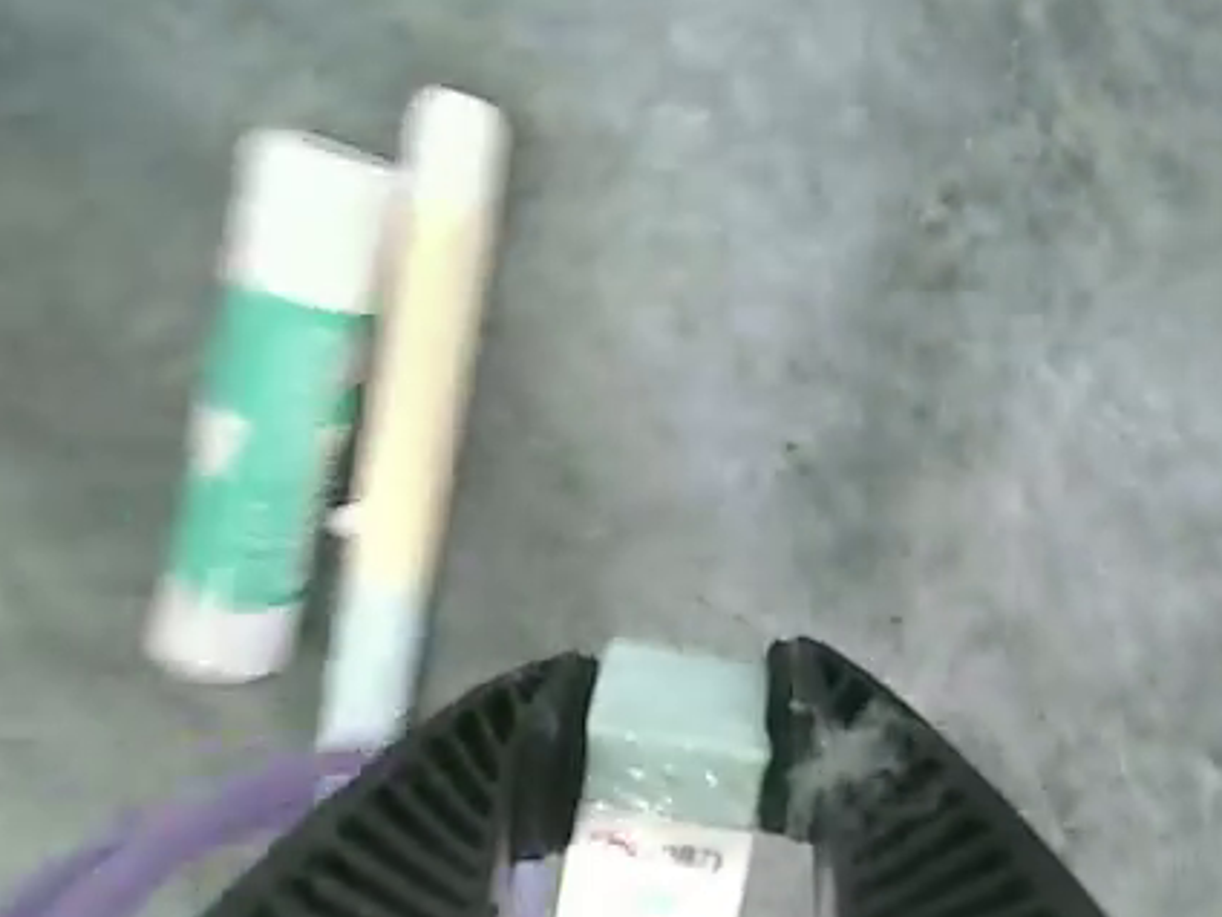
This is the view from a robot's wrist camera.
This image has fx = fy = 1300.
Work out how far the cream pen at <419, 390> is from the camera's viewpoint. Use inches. The depth is 7.4 inches.
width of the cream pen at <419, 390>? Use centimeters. The cream pen at <419, 390>: about 1.4 centimeters.
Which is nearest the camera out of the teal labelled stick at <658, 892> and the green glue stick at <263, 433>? Pretty sure it's the teal labelled stick.
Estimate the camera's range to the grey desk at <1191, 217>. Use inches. Around 7.0 inches.
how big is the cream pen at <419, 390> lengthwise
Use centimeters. 10.1 centimeters end to end.
